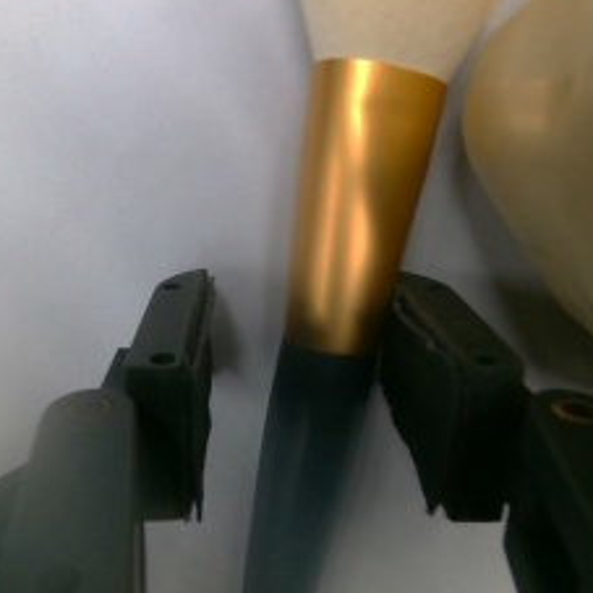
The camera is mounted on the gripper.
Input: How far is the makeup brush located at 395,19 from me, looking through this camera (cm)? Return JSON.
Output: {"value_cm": 8.4}
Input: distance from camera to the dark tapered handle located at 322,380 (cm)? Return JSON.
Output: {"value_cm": 9.3}
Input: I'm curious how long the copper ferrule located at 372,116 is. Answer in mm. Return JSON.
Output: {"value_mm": 46}
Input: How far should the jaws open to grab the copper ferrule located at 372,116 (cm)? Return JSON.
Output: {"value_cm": 1.9}
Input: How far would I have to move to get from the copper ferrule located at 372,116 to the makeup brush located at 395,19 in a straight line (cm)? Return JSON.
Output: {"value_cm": 1.4}
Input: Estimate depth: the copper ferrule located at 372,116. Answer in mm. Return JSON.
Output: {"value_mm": 89}
